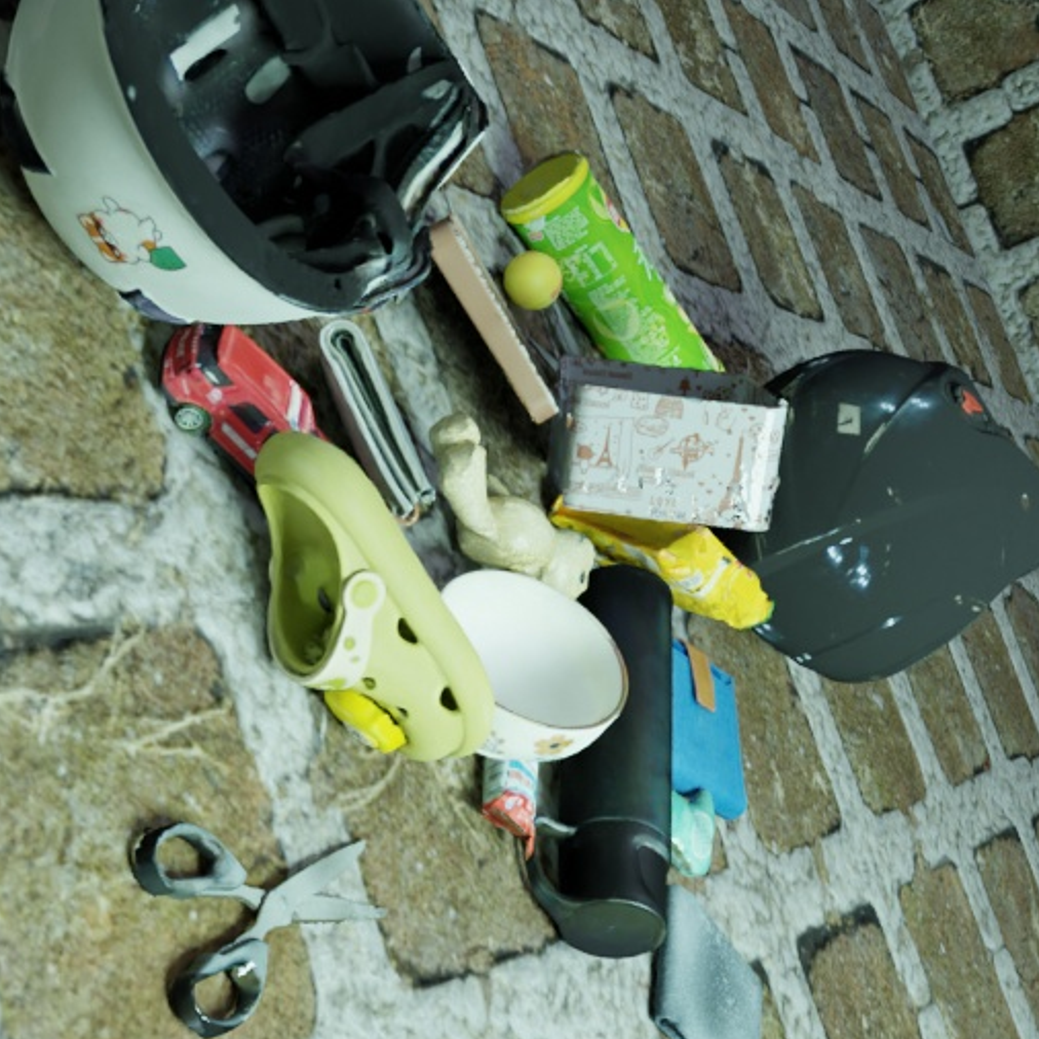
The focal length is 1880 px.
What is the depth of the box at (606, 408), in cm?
117.0
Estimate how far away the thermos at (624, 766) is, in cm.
109.8
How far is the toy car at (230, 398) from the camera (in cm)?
92.8
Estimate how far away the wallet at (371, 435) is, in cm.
98.4
